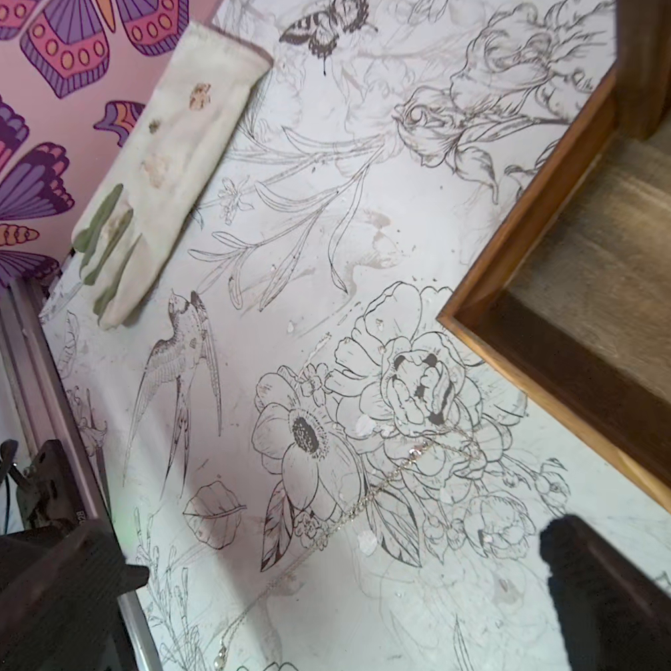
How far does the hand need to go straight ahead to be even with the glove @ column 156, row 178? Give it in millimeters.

337 mm in the pointing direction.

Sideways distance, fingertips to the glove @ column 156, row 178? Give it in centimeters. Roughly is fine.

It's 16 cm left.

